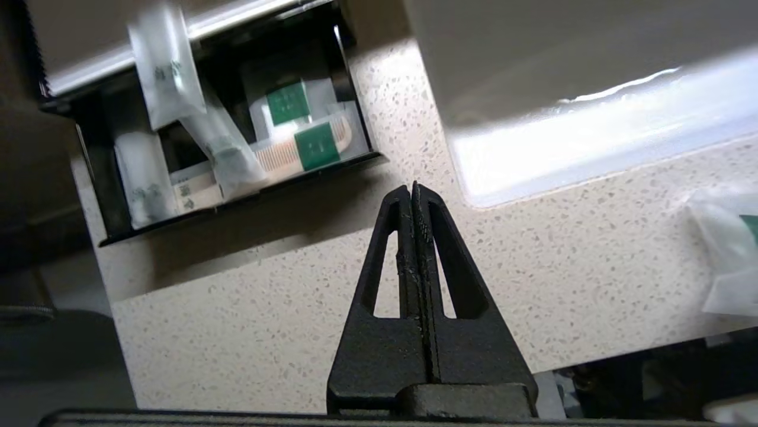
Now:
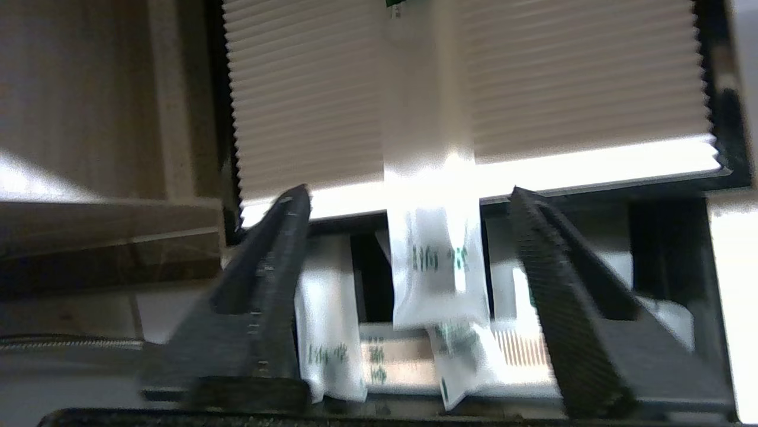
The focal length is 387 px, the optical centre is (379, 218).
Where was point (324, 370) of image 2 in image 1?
[144, 204]
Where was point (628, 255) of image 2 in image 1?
[328, 80]
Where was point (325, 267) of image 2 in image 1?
[134, 129]
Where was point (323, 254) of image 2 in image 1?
[130, 122]
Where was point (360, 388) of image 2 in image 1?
[175, 214]
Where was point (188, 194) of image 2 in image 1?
[18, 92]
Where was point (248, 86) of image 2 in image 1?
out of view
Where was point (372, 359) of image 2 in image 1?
[182, 195]
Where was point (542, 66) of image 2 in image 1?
out of view
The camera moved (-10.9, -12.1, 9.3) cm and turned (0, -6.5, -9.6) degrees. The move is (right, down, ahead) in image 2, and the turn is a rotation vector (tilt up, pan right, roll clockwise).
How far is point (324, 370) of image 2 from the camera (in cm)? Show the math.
Match in image 1: (144, 204)
Lens distortion: small
With the camera's turn undone = (144, 204) rotated by (0, 6.5, 9.6) degrees = (205, 172)
Disparity in y = 172 - 370 = -198 px
Pixels from centre = 172 - 218 = -46 px
Depth = (focal length × move down - pixels from centre × move ahead) / disparity = (387 × (-12.1) - (-46) × 9.3) / (-198) = (-4682.7 - (-427.8)) / (-198) = -4254.9 / (-198) = 21.5 cm
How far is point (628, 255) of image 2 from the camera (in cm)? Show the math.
Match in image 1: (328, 80)
Lens distortion: small
With the camera's turn undone = (328, 80) rotated by (0, 6.5, 9.6) degrees = (396, 78)
Disparity in x = 396 - 628 = -232 px
Pixels from centre = 396 - 379 = 17 px
Depth = (focal length × move right - pixels from centre × move ahead) / disparity = (387 × (-10.9) - 17 × 9.3) / (-232) = (-4218.3 - 158.1) / (-232) = -4376.4 / (-232) = 18.9 cm
